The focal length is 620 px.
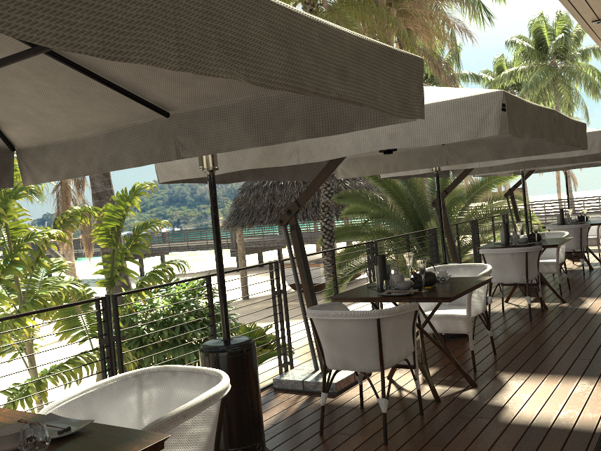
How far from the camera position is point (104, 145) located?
119 inches

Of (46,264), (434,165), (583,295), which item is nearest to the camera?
(434,165)

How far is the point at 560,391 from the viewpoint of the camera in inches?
165

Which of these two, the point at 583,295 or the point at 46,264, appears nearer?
the point at 583,295

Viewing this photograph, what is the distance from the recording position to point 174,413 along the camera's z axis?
211cm

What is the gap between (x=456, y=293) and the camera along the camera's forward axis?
13.4ft

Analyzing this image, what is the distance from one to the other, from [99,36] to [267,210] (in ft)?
73.8

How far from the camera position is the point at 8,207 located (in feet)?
25.5

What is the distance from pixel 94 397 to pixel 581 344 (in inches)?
171

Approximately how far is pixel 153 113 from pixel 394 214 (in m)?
11.0

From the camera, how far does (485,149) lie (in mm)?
5361

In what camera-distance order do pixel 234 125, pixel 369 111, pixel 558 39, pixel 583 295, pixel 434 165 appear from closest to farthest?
pixel 369 111
pixel 234 125
pixel 434 165
pixel 583 295
pixel 558 39

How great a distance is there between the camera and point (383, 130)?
3280 millimetres

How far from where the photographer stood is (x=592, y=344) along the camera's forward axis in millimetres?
5335

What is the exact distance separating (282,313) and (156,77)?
3.10 m

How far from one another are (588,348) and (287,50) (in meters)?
4.73

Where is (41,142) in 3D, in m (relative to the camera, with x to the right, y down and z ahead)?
(-1.36, -0.43, 3.28)

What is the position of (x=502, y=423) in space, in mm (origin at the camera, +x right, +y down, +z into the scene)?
(1218, 1192, 3735)

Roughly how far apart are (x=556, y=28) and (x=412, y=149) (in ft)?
145

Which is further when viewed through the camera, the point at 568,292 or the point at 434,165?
the point at 568,292

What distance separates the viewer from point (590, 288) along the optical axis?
8.12 m

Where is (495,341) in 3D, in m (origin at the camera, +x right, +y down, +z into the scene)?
(1.82, 1.08, 5.76)

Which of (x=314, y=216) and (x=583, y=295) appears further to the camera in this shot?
(x=314, y=216)
